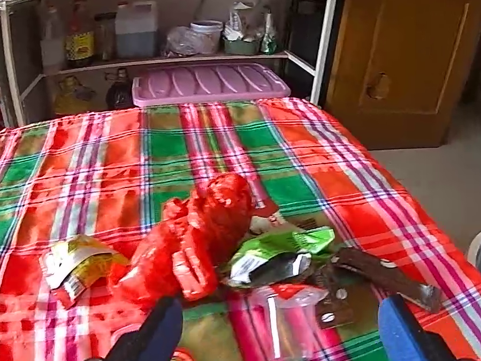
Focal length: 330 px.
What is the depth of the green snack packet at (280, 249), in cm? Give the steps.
Physical span ≈ 6.7 cm
Edge pixels: (227, 268), (334, 232)
Span in the image = √((334 - 227)² + (268 - 232)²) = 113 px
Depth = focal length × physical span / span in the image = 330 × 6.7 / 113 = 19.6 cm
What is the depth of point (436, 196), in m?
1.281
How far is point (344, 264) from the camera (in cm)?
23.7
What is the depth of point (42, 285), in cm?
19.0
